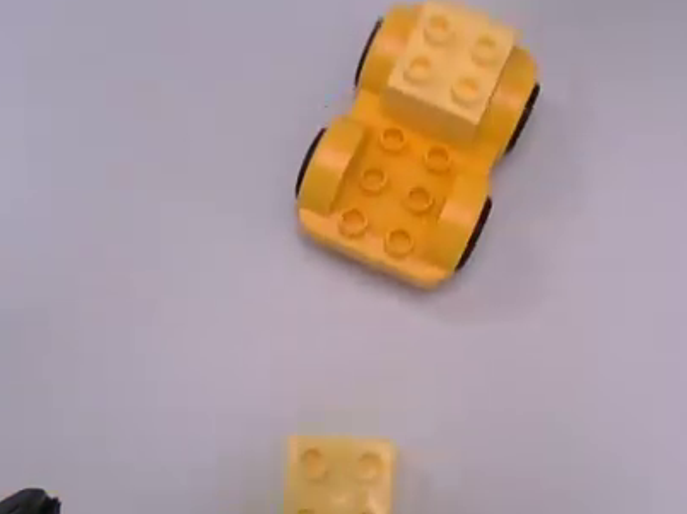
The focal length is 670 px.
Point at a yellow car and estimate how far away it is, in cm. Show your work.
Position in the image: (392, 185)
Edges: (362, 262), (474, 11)
Span in the image = sqrt((474 - 362)^2 + (262 - 11)^2) = 275 px
Real span: about 8.9 cm
Distance = focal length * real span / span in the image = 670 * 8.9 / 275 = 21.7 cm
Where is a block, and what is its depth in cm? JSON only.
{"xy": [339, 477], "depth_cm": 19.3}
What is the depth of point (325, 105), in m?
0.247
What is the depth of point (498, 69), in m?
0.211
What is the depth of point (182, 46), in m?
0.249
